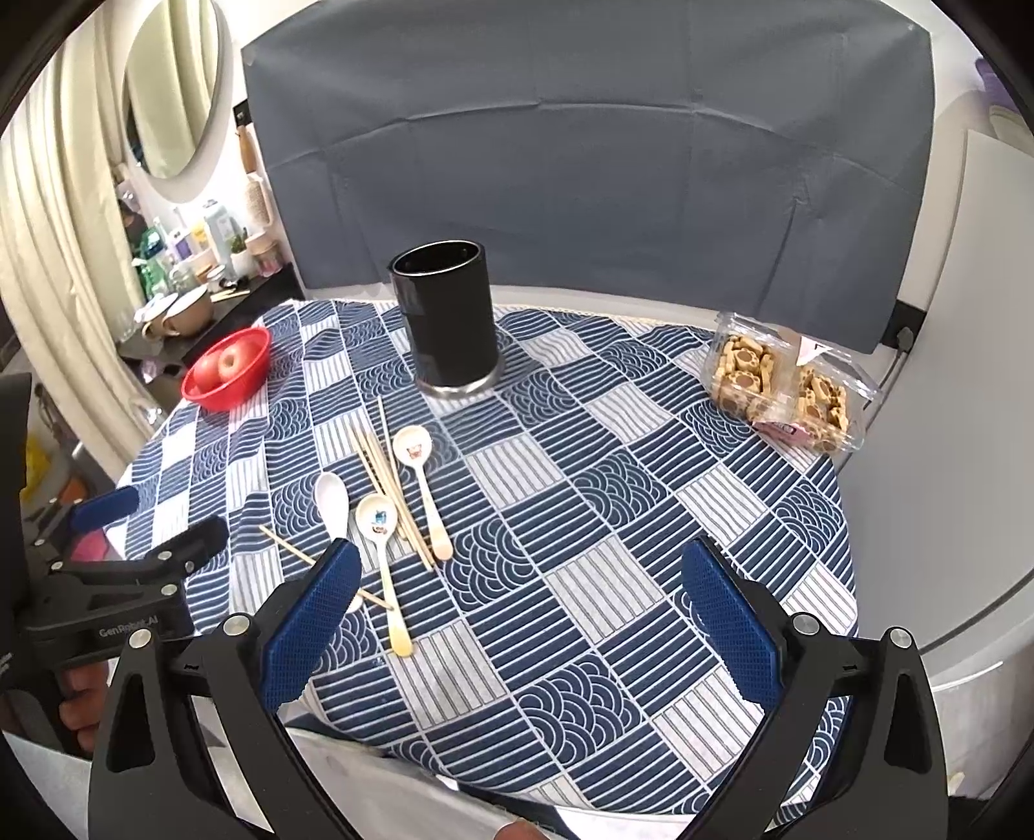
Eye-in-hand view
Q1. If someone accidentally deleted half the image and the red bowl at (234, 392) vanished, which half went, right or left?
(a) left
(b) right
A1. (a)

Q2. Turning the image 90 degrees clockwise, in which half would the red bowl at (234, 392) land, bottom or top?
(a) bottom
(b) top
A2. (b)

